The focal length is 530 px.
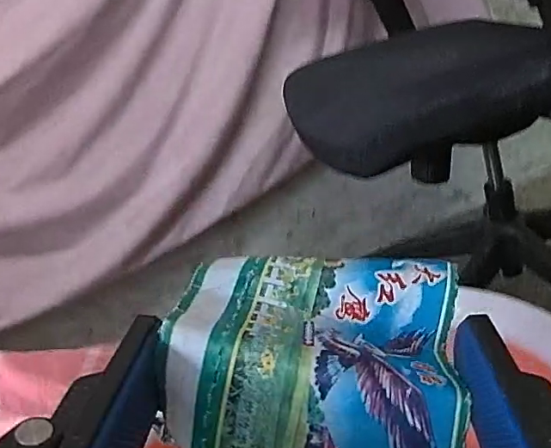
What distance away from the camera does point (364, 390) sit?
0.101m

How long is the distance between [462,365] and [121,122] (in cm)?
97.5

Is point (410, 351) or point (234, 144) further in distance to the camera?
point (234, 144)

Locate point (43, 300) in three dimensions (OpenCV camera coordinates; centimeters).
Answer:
(-50.9, 17.1, 107.2)

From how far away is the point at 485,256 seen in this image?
30.55 inches

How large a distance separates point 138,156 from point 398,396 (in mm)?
970

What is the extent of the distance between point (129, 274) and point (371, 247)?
572 mm

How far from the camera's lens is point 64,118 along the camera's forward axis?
0.972 metres

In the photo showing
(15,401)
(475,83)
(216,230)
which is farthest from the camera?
(216,230)

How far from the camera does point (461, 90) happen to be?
506 millimetres

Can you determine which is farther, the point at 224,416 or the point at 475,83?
the point at 475,83

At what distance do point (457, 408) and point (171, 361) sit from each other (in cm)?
6.0

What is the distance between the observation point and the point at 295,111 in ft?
2.406

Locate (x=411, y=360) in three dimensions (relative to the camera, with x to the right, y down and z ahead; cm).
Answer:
(2.8, 2.9, 10.6)

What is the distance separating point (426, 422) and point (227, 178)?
0.970m

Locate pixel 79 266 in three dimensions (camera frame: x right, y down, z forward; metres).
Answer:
(-0.415, 0.094, 1.064)

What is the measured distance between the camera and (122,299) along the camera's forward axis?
3.968 ft

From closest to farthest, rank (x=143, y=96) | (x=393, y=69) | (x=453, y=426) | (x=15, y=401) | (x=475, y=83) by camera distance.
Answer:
1. (x=453, y=426)
2. (x=15, y=401)
3. (x=475, y=83)
4. (x=393, y=69)
5. (x=143, y=96)

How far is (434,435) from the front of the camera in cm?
9.6

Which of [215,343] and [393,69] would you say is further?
[393,69]

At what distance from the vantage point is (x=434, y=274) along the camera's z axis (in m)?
0.124

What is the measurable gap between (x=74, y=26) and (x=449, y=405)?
39.02 inches

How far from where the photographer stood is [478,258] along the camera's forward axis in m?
0.787
